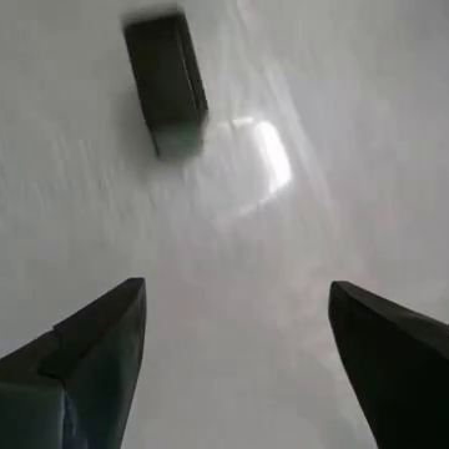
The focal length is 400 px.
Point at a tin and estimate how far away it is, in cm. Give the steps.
Pixel: (166, 81)
Endpoints: (137, 92), (200, 77)
Size in pixels = sqrt((200 - 137)**2 + (92 - 77)**2) = 65 px
Physical size ~ 3.5 cm
Distance from the camera = focal length * physical size / size in pixels = 400 * 3.5 / 65 = 21.5 cm
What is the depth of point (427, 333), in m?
0.072
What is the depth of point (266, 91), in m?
0.283
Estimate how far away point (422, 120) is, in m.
0.285
